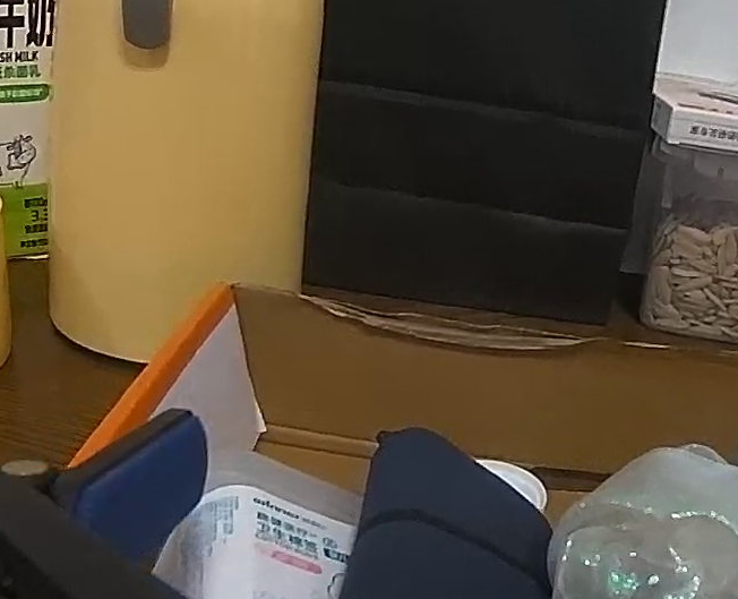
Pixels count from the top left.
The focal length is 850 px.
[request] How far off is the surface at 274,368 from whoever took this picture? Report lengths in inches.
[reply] The depth is 13.9 in.
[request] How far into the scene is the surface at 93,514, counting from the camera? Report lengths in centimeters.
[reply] Approximately 10.7 cm.
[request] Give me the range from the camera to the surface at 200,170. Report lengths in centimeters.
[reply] Looks like 38.1 cm.
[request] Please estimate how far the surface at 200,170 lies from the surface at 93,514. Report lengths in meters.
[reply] I'd say 0.291 m.
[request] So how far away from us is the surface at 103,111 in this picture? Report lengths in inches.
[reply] Somewhere near 14.5 in.
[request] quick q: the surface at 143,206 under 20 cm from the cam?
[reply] no
